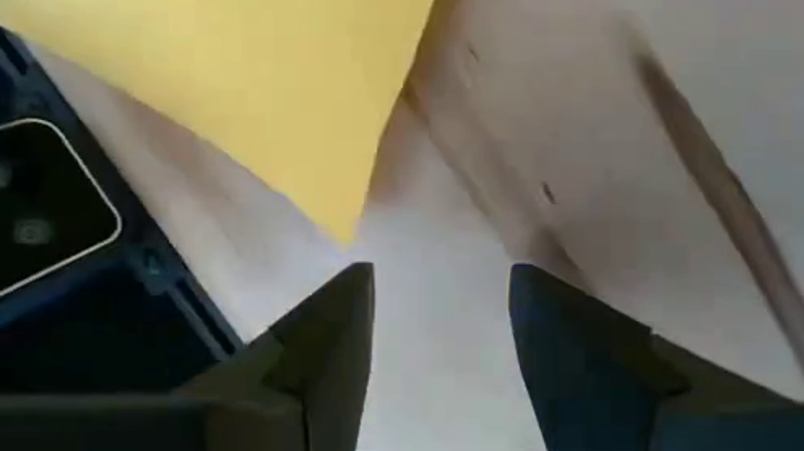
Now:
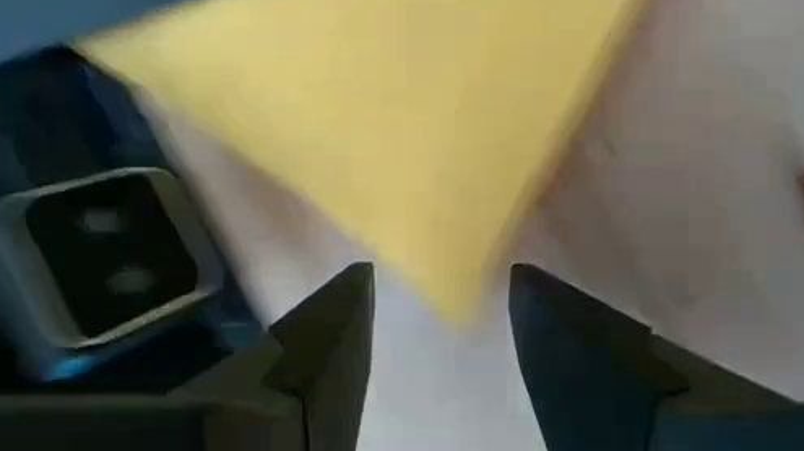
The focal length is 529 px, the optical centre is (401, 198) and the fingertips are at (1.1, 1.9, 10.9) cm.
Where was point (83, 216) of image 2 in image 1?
out of view
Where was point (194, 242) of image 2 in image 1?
[109, 192]
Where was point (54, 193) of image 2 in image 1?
out of view
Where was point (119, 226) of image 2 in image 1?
[10, 179]
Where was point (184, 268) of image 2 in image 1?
[96, 217]
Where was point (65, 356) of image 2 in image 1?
out of view
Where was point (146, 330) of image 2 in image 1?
[61, 277]
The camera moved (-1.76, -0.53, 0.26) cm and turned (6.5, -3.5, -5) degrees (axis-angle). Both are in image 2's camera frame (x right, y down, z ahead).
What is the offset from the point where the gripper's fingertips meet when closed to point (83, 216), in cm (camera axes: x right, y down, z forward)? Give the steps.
Match in image 1: out of view, so can't triangulate
Depth ≈ 14.2 cm
Right of the camera = (x − centre x) × depth ÷ focal length = (83 − 401) × 14.2 ÷ 529 = -8.5 cm
Down from the camera = (y − centre y) × depth ÷ focal length = (216 − 198) × 14.2 ÷ 529 = 0.5 cm
From the fingertips = (right, down, depth) − fingertips = (-8.5, 0.5, 14.2) − (1.1, 1.9, 10.9) = (-9.6, -1.4, 3.3) cm
Between the fingers? no
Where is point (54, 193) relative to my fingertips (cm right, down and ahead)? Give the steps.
Match in image 1: out of view, so can't triangulate
Depth ≈ 14.0 cm
Right of the camera = (x − centre x) × depth ÷ focal length = (54 − 401) × 14.0 ÷ 529 = -9.2 cm
Down from the camera = (y − centre y) × depth ÷ focal length = (193 − 198) × 14.0 ÷ 529 = -0.1 cm
From the fingertips = (right, down, depth) − fingertips = (-9.2, -0.1, 14.0) − (1.1, 1.9, 10.9) = (-10.3, -2.0, 3.1) cm
Between the fingers? no
